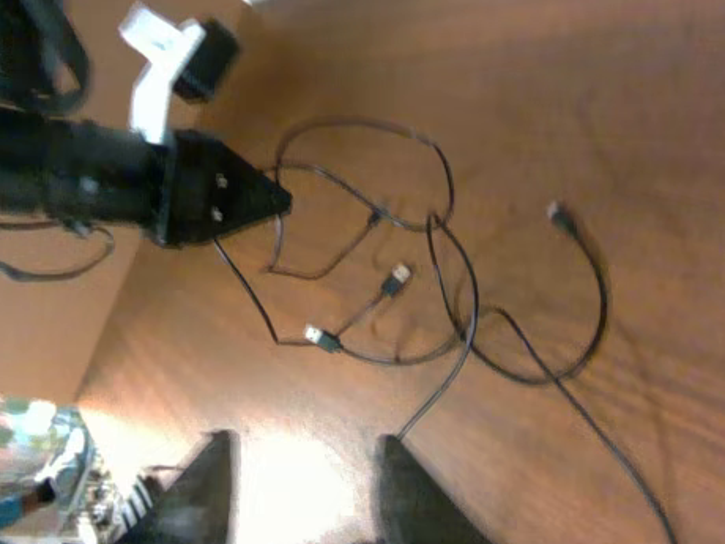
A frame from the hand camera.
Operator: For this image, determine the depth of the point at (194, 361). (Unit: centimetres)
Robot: 66 cm
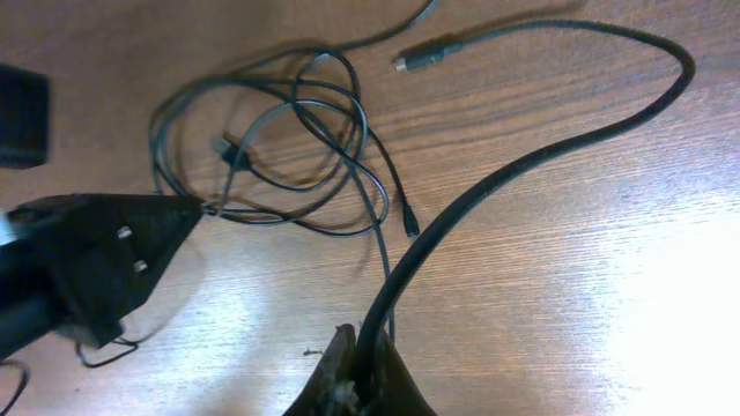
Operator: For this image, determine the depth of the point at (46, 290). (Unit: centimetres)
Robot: 17 cm
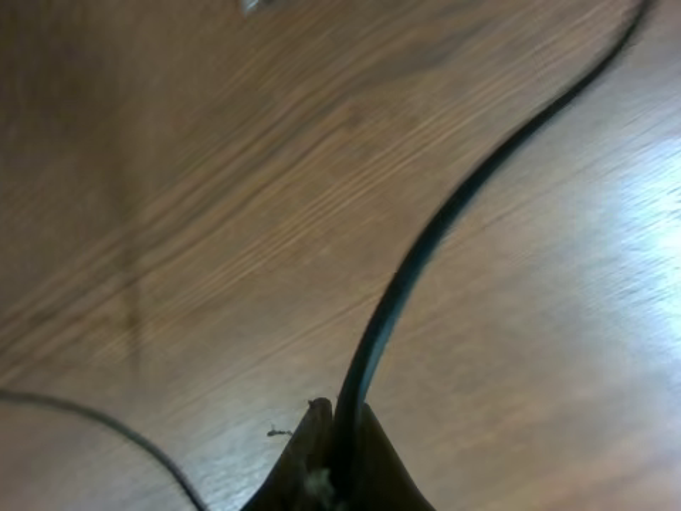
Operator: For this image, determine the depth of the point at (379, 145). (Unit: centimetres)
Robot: 20 cm
